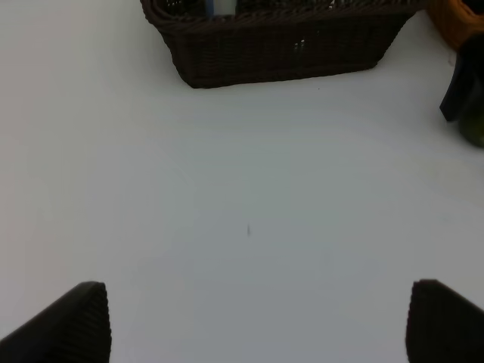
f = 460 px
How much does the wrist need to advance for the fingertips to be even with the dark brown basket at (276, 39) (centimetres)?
40.0

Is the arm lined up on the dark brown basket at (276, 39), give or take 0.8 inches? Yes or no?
No.

